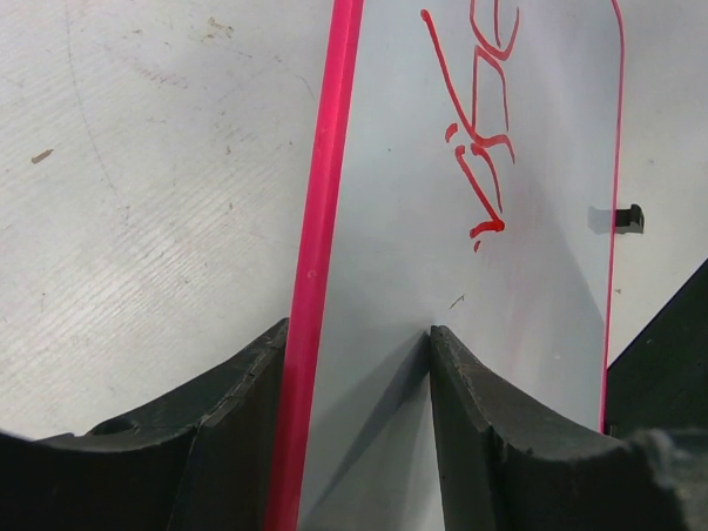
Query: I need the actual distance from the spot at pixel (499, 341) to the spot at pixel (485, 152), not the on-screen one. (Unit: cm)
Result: 7.3 centimetres
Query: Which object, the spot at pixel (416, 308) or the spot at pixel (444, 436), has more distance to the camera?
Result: The spot at pixel (416, 308)
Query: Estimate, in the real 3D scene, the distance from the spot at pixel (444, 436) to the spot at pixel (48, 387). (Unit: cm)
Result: 25.2 centimetres
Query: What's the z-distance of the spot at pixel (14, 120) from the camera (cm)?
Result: 28.5 centimetres
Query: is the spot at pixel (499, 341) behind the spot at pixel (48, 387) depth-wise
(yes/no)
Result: No
